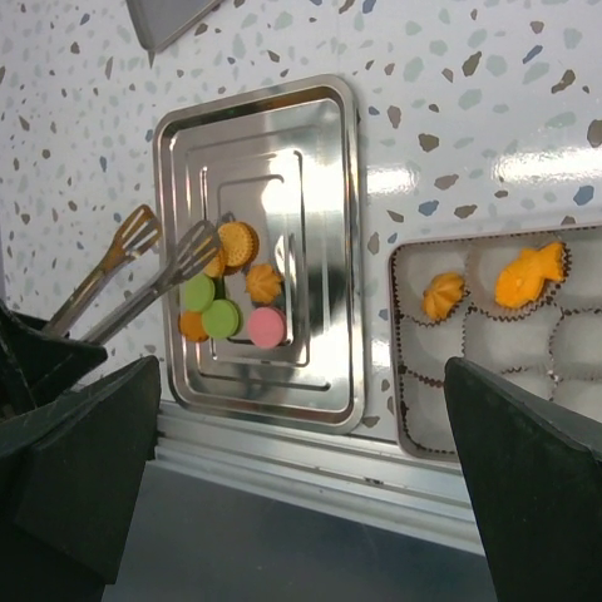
**Question:** Check: the orange fish-shaped cookie at (519, 282) lies to the left of the end effector? Reply YES or NO.
**Answer:** NO.

**Question:** Check: the steel tray at (264, 157) lies to the left of the end effector? Reply YES or NO.
**Answer:** YES.

**Question:** Tell me how much farther the gripper must advance to line up with the orange fish-shaped cookie at (519, 282).
**Answer:** Close to 17 cm.

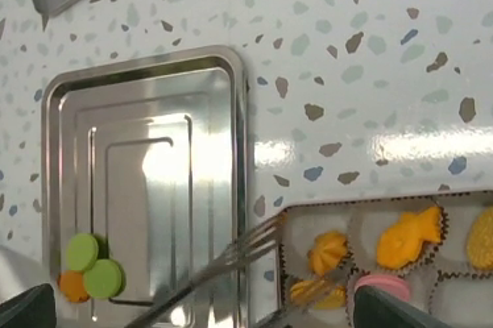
**Question:** Check: the orange fish-shaped cookie at (401, 241) lies to the left of the end effector? Reply YES or NO.
**Answer:** NO.

**Question:** Check: the orange round sandwich cookie at (492, 231) lies to the left of the end effector? Reply YES or NO.
**Answer:** NO.

**Question:** Tell me how much farther the gripper must advance to line up with the orange fish-shaped cookie at (401, 241).
**Answer:** Close to 18 cm.

